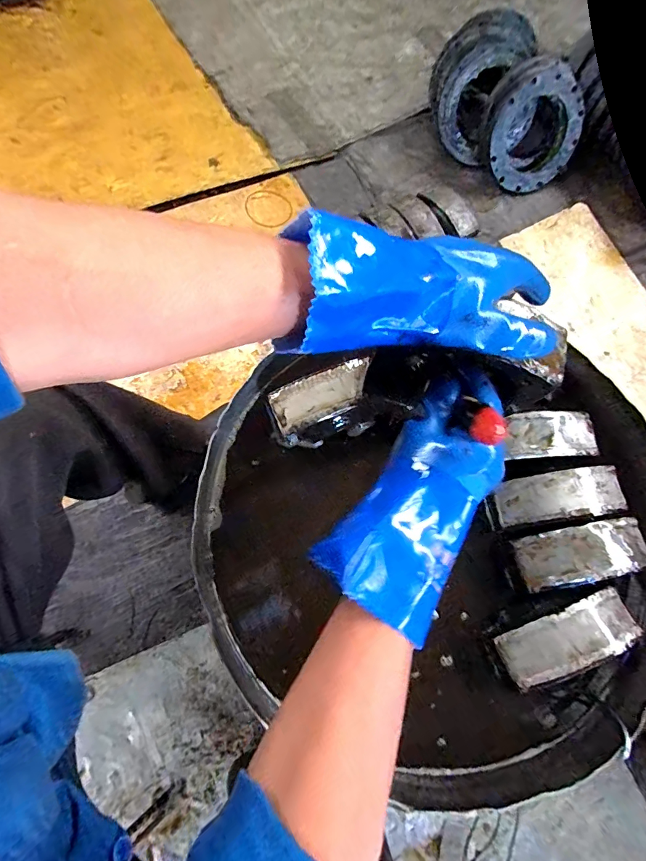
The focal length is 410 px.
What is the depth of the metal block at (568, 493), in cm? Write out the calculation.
Opposite edges: (494, 503), (620, 487)
Actual span ≈ 16.1 cm
Span in pixels = √((620 − 494)² + (503 − 487)²) = 127 px
Distance = focal length × actual span ÷ span in pixels = 410 × 16.1 ÷ 127 = 52.0 cm
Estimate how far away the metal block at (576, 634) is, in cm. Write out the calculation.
Opposite edges: (506, 669), (630, 613)
Actual span ≈ 15.1 cm
Span in pixels = √((630 − 506)² + (669 − 613)²) = 136 px
Distance = focal length × actual span ÷ span in pixels = 410 × 15.1 ÷ 136 = 45.5 cm
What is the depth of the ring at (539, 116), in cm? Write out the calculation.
Opposite edges: (533, 57), (533, 191)
Actual span ≈ 36.1 cm
Span in pixels = 191 − 57 = 134 px
Distance = focal length × actual span ÷ span in pixels = 410 × 36.1 ÷ 134 = 110.5 cm
